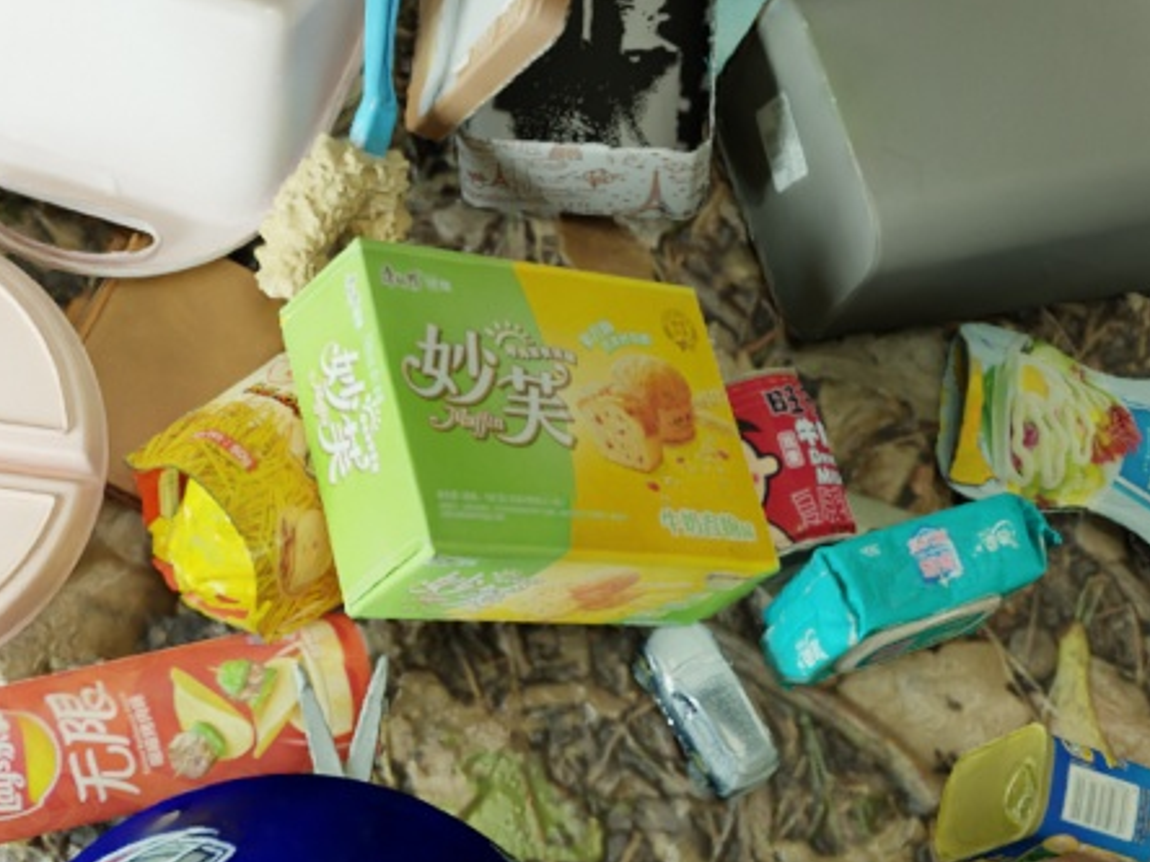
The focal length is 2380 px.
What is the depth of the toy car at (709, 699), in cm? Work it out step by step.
Endpoints: (662, 626), (750, 790)
Physical span ≈ 8.9 cm
Span in the image = sqrt((750 - 662)^2 + (790 - 626)^2) = 186 px
Depth = focal length * physical span / span in the image = 2380 * 8.9 / 186 = 113.9 cm
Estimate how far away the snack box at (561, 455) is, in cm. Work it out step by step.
Endpoints: (304, 433), (741, 433)
Physical span ≈ 20.1 cm
Span in the image = 741 - 304 = 437 px
Depth = focal length * physical span / span in the image = 2380 * 20.1 / 437 = 109.5 cm
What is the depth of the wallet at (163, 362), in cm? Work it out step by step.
Endpoints: (90, 291), (135, 495)
Physical span ≈ 9.9 cm
Span in the image = sqrt((135 - 90)^2 + (495 - 291)^2) = 209 px
Depth = focal length * physical span / span in the image = 2380 * 9.9 / 209 = 112.7 cm
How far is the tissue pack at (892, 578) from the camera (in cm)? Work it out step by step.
Endpoints: (764, 634), (1055, 536)
Physical span ≈ 15.0 cm
Span in the image = sqrt((1055 - 764)^2 + (634 - 536)^2) = 307 px
Depth = focal length * physical span / span in the image = 2380 * 15.0 / 307 = 116.3 cm
